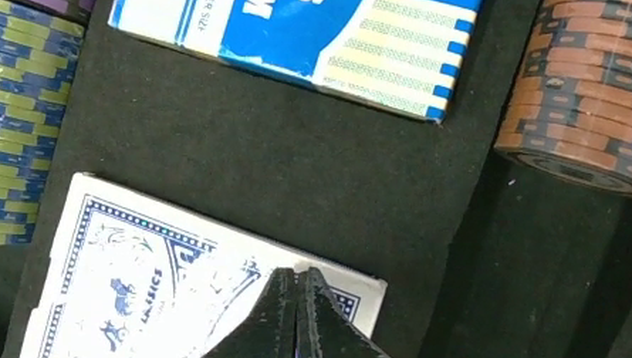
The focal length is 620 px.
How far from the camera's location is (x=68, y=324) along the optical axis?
0.546ft

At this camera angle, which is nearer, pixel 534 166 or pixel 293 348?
pixel 293 348

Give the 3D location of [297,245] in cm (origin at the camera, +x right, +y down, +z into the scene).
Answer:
(-0.5, 1.7, 16.0)

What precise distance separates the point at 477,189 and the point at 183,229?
0.249ft

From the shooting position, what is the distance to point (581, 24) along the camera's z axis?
0.438ft

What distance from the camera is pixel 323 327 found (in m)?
0.10

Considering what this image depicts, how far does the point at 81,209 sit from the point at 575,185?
5.26 inches

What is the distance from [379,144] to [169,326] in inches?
2.85

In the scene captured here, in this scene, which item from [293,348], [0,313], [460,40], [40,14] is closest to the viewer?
[293,348]

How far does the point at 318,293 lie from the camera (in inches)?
4.77

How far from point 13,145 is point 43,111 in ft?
0.04

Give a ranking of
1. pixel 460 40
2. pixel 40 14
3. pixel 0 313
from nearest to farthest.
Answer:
pixel 460 40
pixel 40 14
pixel 0 313

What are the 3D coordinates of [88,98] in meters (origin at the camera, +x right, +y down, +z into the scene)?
(-0.064, -0.023, 0.173)

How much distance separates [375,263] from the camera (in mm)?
155

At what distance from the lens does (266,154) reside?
0.530 feet

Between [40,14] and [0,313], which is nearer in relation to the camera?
[40,14]

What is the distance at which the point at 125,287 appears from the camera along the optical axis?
0.16 meters

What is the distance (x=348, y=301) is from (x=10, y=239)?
0.10 m

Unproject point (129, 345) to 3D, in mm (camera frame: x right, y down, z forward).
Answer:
(-50, 45, 162)

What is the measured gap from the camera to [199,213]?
16.2cm

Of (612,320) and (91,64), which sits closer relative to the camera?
(612,320)

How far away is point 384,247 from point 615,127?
0.06 meters

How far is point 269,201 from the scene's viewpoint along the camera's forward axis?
0.16 metres
